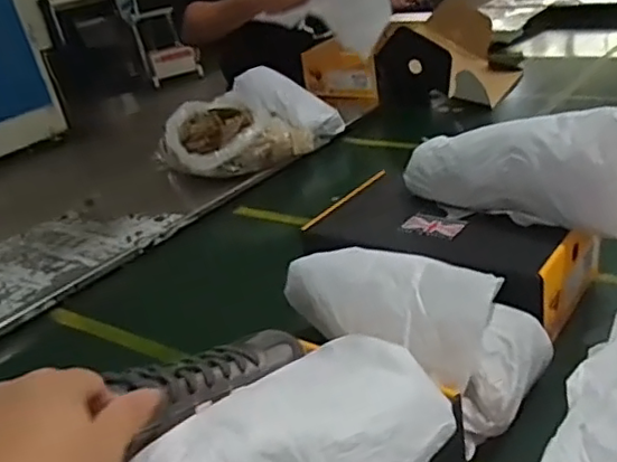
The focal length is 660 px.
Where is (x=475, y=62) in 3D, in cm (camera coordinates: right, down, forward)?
(45.2, -45.8, 175.6)

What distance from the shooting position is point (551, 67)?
6.401 feet

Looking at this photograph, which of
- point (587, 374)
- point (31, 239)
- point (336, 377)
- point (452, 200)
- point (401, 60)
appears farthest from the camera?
point (401, 60)

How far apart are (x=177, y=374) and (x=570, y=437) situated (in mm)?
284

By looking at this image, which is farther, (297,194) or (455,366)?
(297,194)

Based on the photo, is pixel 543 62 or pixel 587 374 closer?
pixel 587 374

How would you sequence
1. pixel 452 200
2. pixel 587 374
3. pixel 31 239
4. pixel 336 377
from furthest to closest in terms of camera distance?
pixel 31 239, pixel 452 200, pixel 587 374, pixel 336 377

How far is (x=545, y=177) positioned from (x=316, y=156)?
0.790 metres

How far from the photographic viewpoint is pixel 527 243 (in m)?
0.711

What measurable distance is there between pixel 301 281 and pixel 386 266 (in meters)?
0.107

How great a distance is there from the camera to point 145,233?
44.55 inches

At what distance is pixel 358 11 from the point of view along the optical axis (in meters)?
1.550

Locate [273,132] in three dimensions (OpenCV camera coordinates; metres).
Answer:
(-0.067, -0.195, 1.323)

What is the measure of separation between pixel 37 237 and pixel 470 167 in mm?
812

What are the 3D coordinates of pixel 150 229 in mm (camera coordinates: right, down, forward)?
(-261, -1, 1134)

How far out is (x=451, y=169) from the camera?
778 mm

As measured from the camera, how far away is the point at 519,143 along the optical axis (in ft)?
2.293

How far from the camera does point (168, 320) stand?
1076 millimetres

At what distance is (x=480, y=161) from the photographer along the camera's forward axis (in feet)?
2.431

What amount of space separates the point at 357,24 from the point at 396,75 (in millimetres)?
157

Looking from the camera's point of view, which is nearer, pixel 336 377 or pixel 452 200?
pixel 336 377

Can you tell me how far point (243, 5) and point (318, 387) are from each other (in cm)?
132.3

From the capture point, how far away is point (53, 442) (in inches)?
11.40
